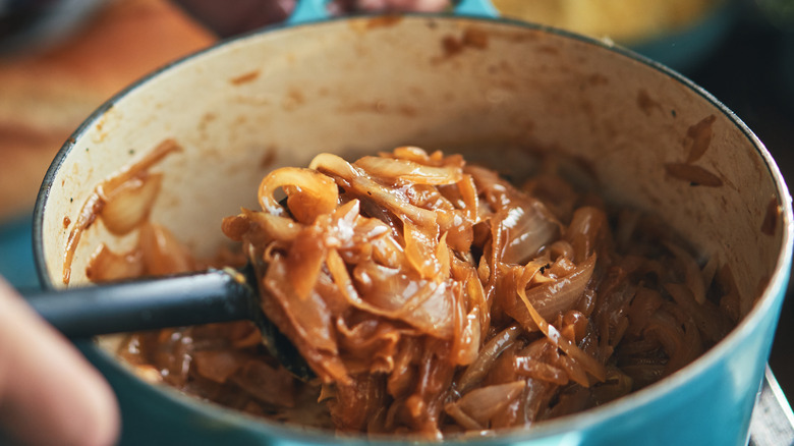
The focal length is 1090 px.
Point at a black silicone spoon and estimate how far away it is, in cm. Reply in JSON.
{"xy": [166, 309], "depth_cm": 31.6}
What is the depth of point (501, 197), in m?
0.396
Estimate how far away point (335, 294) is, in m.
0.335
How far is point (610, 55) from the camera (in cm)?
40.1
